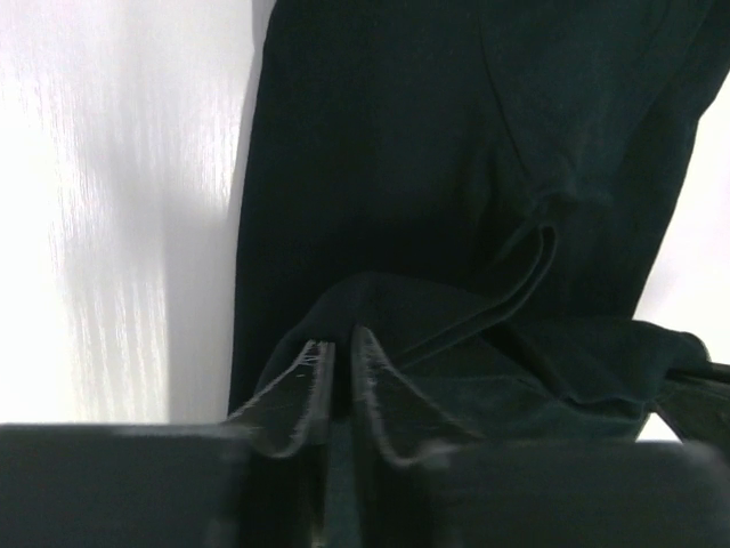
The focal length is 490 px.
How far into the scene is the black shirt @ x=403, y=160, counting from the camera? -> Somewhere near 186 millimeters.
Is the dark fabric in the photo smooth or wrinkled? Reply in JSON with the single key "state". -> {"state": "wrinkled"}
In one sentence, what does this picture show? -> A dark, rumpled piece of fabric, possibly a garment, lies on a white surface, with the gripper's dark fingers at the bottom of the view.
